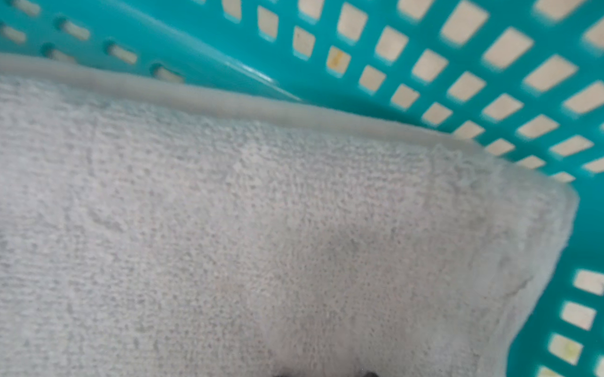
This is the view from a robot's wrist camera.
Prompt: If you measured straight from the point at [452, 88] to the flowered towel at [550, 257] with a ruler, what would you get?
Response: Not found

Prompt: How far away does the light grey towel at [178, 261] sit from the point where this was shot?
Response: About 9.2 centimeters

